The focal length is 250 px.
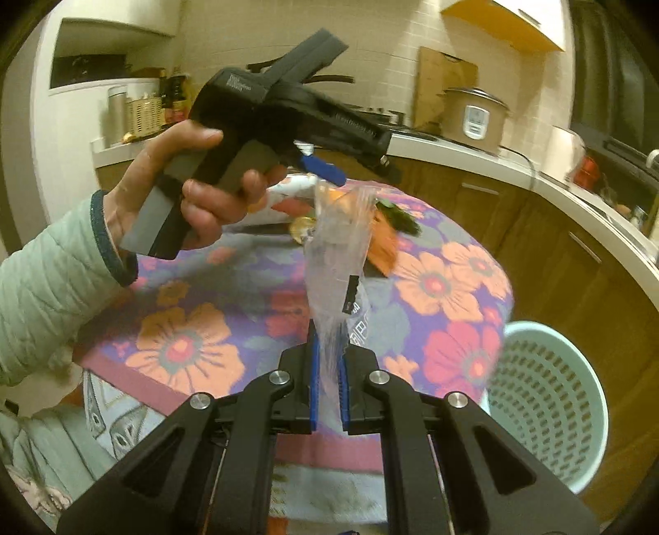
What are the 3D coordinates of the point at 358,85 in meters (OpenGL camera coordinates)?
(0.137, 0.814, -0.915)

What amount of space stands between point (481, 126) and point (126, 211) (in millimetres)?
993

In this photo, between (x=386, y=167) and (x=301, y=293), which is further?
(x=301, y=293)

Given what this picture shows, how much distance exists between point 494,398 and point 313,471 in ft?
1.37

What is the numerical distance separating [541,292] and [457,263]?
1.977 feet

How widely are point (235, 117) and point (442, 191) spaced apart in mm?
639

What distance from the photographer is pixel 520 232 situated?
68.8 cm

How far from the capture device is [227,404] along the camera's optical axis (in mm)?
70

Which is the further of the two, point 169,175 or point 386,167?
point 386,167

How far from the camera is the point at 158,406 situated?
13.3 cm

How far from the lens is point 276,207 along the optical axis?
0.31m

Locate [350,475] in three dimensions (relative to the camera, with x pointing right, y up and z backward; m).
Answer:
(0.013, -0.127, -0.117)

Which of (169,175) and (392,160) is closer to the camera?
(169,175)

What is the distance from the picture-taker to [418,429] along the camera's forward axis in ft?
0.18

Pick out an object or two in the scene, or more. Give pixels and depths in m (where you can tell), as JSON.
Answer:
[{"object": "light green perforated bin", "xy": [548, 403]}, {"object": "clear plastic bag", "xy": [338, 255]}, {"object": "flowered table", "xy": [185, 342], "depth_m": 0.184}]

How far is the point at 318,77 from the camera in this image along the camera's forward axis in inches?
26.30

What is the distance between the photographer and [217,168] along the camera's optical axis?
148 millimetres

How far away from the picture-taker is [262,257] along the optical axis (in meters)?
0.29
